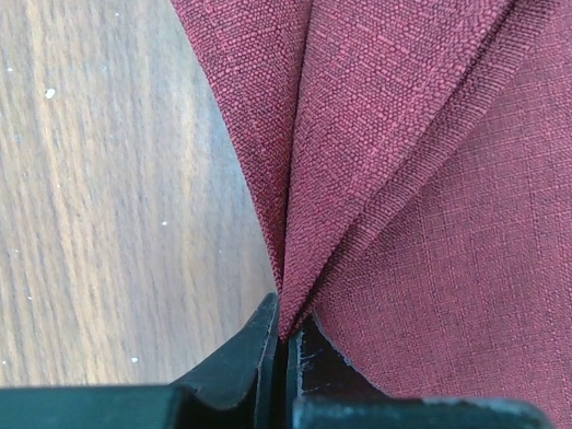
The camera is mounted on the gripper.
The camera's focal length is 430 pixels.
- depth of the spot at pixel (188,115): 16.3 cm.
- the spot at pixel (339,158) camera range: 10.2 cm.
- distance from camera to the spot at pixel (249,149): 11.5 cm.
- estimated depth of the spot at pixel (91,222): 17.5 cm.
- farther item, the spot at pixel (567,10) vs the spot at pixel (22,294): The spot at pixel (22,294).
